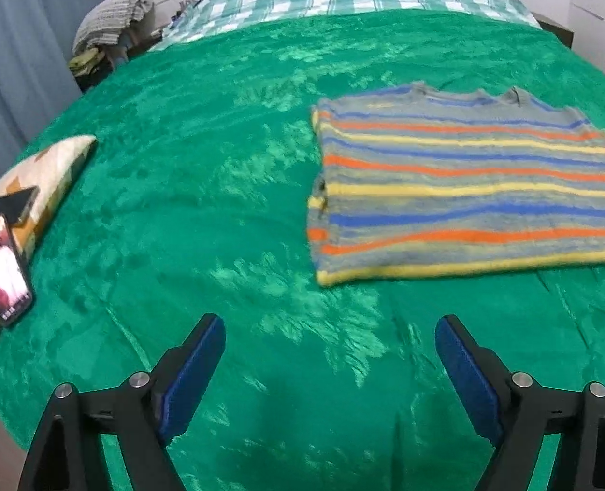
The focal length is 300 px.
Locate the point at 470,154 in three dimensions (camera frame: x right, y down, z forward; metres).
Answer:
(0.169, -0.092, 0.257)

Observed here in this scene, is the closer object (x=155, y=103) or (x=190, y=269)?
(x=190, y=269)

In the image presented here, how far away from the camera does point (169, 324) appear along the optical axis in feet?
0.697

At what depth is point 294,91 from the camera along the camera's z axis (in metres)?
0.388

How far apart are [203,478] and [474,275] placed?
23.8cm

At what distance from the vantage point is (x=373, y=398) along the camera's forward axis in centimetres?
16.0

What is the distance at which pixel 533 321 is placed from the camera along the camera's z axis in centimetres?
15.7

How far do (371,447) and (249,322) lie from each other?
11.8 cm

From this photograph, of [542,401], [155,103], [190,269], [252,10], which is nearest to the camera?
[542,401]

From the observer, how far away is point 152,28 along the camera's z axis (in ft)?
4.967

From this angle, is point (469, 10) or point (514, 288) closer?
point (514, 288)

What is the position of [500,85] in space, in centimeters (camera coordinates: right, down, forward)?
(29.7, -24.5, 33.0)

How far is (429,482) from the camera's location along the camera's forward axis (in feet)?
0.393

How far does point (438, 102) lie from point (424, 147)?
106 millimetres

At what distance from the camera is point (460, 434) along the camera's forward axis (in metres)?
0.133

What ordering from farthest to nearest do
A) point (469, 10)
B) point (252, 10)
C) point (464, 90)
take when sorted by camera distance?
point (252, 10), point (469, 10), point (464, 90)

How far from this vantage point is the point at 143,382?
70 millimetres

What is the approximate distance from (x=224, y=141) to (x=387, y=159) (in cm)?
19.7

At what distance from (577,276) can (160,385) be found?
27.8cm

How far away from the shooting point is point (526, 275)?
179 mm

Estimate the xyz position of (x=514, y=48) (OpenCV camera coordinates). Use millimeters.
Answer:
(484, -463, 445)

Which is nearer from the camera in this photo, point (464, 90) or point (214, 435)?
point (214, 435)

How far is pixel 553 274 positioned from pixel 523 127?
0.208m
